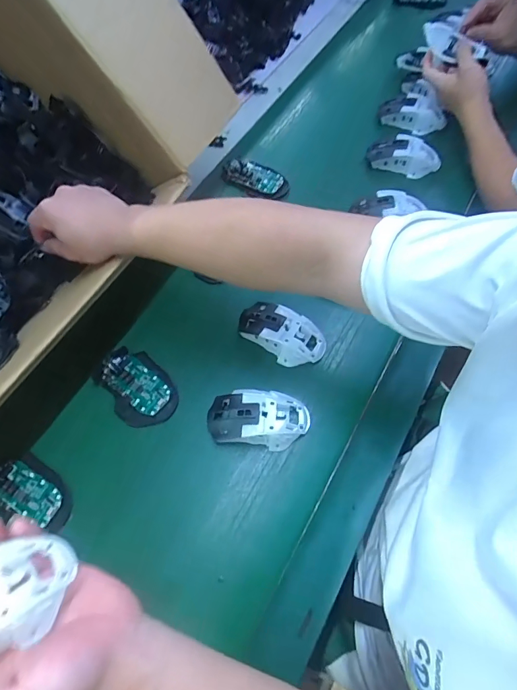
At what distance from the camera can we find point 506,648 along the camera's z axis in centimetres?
22.9

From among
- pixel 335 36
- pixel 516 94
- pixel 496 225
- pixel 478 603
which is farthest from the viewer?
pixel 335 36

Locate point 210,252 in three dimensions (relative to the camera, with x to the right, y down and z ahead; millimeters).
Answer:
(-48, -91, 407)

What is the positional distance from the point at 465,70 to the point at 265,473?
2.147ft

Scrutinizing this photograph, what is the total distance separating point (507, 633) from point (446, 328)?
200mm

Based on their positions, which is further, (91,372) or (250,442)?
(91,372)

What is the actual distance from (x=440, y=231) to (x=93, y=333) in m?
0.61

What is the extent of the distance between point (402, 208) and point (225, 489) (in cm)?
45.8

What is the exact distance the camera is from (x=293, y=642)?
1.298ft

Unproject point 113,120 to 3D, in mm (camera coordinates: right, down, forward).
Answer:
(-182, -281, 513)

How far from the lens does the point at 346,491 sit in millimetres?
450

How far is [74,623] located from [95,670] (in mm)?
35

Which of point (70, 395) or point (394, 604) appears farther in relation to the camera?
point (70, 395)

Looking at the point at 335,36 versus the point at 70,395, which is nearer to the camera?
the point at 70,395

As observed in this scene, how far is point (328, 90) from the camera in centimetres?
87.0

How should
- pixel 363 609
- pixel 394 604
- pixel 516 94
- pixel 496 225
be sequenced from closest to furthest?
pixel 496 225 → pixel 394 604 → pixel 363 609 → pixel 516 94

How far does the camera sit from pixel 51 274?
518mm

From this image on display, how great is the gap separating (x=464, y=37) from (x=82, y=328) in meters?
0.77

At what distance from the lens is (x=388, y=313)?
33.8 cm

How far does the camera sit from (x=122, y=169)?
22.69 inches

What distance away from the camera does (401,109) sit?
2.239ft

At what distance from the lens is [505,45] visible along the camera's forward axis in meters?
0.64

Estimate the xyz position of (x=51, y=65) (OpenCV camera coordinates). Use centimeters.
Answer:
(-25.0, -33.7, 49.5)
